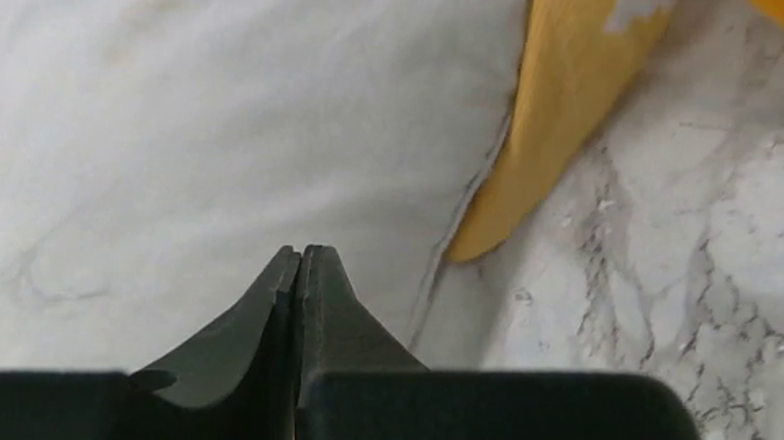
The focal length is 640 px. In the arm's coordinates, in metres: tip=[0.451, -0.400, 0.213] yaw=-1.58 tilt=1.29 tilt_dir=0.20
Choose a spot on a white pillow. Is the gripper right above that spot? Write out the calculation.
White pillow: pixel (126, 58)
Going straight down, the gripper lands at: (562, 333)
Gap right in the picture ≈ -0.048 m
Gap up in the picture ≈ 0.061 m
Picture right, in the arm's axes = (cos(yaw), sin(yaw)) = (cos(-1.58), sin(-1.58)) = (-0.009, -1.000)
Picture up, in the arm's axes = (-sin(yaw), cos(yaw)) = (1.000, -0.009)
Move = gap right * picture right + gap up * picture up = -0.048 * (-0.009, -1.000) + 0.061 * (1.000, -0.009) = (0.061, 0.047) m
New position = tip + move = (0.451, -0.400) + (0.061, 0.047) = (0.512, -0.353) m
Distance to move = sqrt(0.061^2 + 0.047^2) = 0.077 m
Lined up (within 0.02 m)? 0.077 >= 0.02, so no
